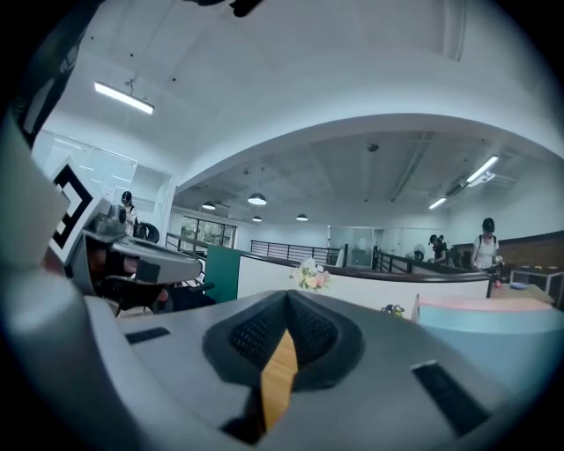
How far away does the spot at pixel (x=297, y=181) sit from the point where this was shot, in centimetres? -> 463.5 centimetres or so.
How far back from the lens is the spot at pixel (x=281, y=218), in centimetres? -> Its depth is about 672.9 centimetres.
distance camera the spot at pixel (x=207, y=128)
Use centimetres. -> It's roughly 228.3 centimetres from the lens.
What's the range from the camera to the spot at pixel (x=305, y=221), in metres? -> Somewhere near 6.241 metres.
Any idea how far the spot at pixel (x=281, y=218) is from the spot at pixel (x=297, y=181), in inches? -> They're about 98.8 inches apart.
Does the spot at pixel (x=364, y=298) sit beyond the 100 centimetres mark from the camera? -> no
